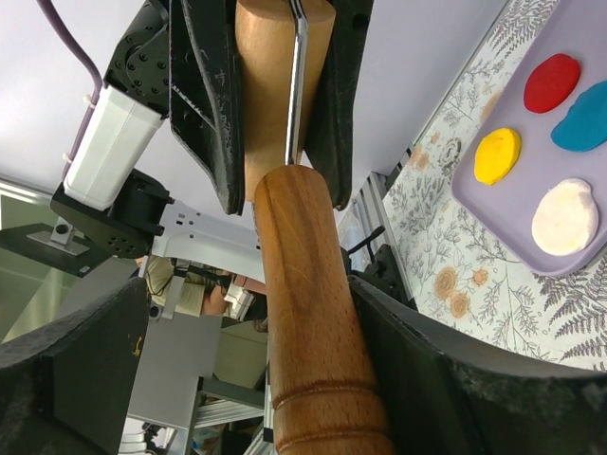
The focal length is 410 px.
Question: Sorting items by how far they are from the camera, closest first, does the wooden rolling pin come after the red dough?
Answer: No.

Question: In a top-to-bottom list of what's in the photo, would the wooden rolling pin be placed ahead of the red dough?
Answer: No.

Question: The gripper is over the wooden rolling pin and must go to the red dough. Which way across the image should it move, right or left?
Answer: Right.

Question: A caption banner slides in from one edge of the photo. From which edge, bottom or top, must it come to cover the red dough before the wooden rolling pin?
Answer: Top.

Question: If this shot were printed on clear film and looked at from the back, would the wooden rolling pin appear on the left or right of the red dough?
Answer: Right.

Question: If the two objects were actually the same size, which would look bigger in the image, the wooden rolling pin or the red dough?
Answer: The wooden rolling pin.

